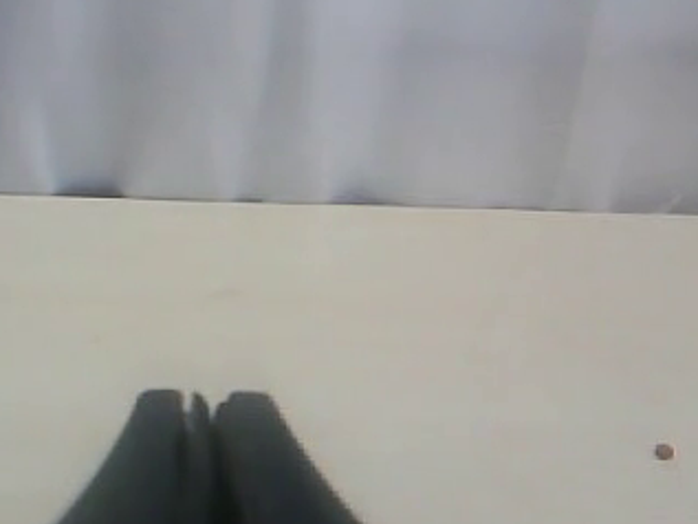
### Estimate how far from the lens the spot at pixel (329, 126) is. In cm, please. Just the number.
68.4

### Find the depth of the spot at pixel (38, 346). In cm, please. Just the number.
53.8

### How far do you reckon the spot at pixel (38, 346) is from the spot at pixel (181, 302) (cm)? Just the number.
8.5

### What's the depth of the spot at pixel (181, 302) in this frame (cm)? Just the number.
58.8

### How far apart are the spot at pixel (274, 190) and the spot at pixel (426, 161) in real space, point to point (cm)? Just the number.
9.9

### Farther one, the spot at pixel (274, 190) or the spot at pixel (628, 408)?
spot at pixel (274, 190)

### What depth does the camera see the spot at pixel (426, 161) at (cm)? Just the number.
70.3

